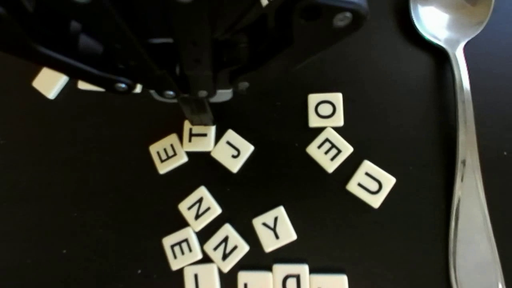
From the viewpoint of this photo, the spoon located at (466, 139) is 146 mm away.
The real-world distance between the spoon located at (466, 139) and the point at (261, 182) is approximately 106 mm.
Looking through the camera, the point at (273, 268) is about 154 mm away.
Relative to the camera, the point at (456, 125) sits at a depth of 149 mm.
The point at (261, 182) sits 164 mm from the camera.
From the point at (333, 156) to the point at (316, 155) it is 9 mm.
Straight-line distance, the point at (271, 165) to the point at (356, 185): 46 mm.
